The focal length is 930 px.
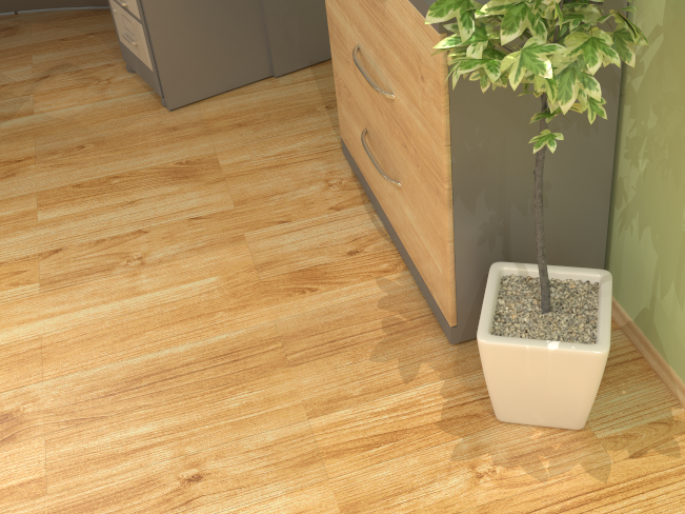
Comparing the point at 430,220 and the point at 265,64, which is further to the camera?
the point at 265,64

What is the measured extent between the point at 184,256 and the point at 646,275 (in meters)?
1.46

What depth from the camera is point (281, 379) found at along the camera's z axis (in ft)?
8.36

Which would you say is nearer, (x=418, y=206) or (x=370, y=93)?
(x=418, y=206)

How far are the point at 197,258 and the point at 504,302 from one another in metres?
1.15

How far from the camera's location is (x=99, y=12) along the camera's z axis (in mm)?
4746

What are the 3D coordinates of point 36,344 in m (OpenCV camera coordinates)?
(-0.89, 0.25, 2.77)

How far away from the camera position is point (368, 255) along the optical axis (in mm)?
2948

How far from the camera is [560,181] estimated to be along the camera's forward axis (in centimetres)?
235

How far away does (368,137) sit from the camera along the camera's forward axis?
2952 mm

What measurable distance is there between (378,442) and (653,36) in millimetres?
1173

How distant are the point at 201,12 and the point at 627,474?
2433mm

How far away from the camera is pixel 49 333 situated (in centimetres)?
280

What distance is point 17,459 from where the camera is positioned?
242 centimetres

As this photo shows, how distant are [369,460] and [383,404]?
19cm

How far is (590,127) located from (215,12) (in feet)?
6.33

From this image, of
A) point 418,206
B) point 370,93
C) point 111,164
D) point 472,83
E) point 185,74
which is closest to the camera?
point 472,83

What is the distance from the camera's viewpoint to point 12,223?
3288 millimetres

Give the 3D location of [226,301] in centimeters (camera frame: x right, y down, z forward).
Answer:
(-35, 13, 284)

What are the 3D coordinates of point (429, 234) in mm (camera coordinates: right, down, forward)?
(236, -61, 2509)

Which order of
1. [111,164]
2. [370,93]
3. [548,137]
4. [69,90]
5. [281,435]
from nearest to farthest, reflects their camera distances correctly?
[548,137]
[281,435]
[370,93]
[111,164]
[69,90]

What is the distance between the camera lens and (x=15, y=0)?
4786mm

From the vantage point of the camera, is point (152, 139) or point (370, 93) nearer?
point (370, 93)
